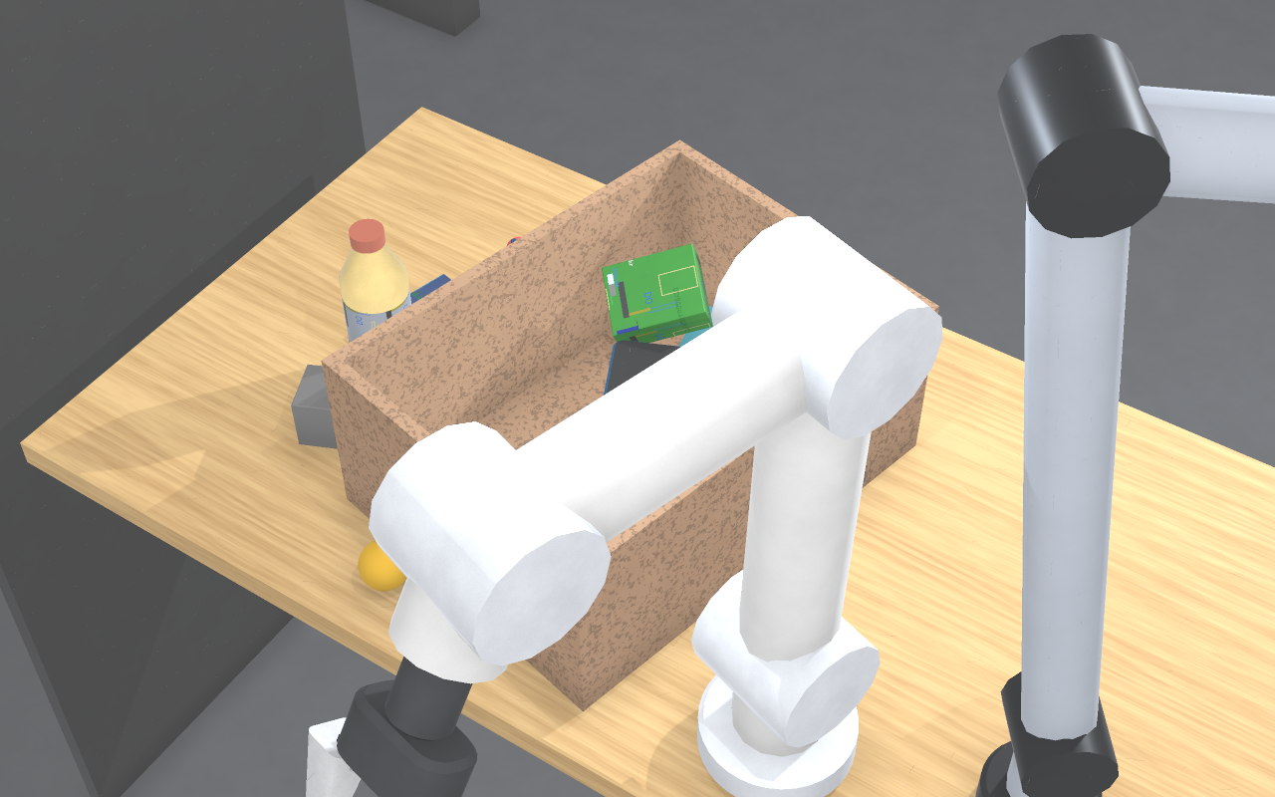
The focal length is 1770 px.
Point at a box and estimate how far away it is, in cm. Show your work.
Position in the image: (656, 296)
Edges: (609, 309), (703, 284)
Span in pixels = sqrt((703 - 609)**2 + (309 - 284)**2) = 97 px
Physical span ~ 8.4 cm
Distance from the camera = focal length * physical span / span in pixels = 1770 * 8.4 / 97 = 153.3 cm
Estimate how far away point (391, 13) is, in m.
3.262
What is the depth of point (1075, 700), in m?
1.166
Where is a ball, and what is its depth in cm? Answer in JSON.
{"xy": [379, 569], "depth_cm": 142.9}
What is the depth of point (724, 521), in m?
1.375
